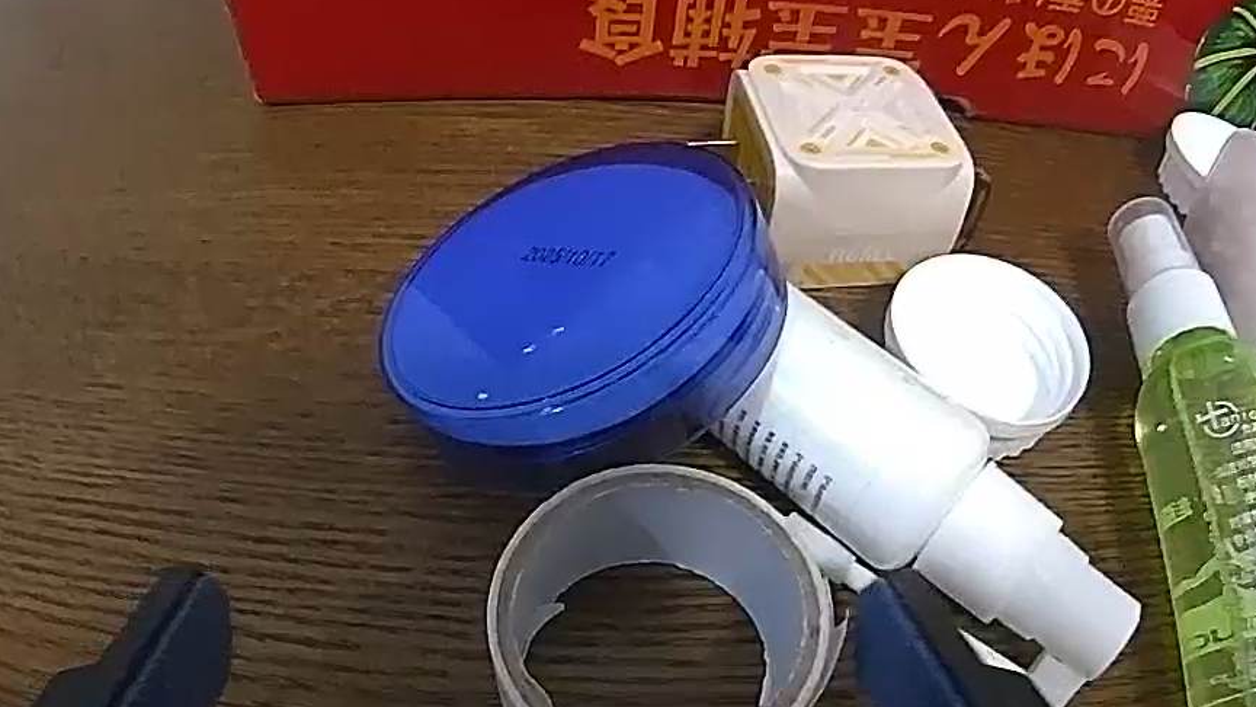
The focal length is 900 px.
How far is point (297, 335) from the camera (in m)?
0.171
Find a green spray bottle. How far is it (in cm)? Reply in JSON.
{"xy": [1252, 566], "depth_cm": 10.2}
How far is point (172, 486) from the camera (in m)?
0.149
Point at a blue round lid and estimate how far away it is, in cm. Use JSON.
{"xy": [614, 297], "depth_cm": 13.2}
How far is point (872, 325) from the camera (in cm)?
16.9
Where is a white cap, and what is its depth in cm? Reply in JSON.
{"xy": [1000, 553], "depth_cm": 11.4}
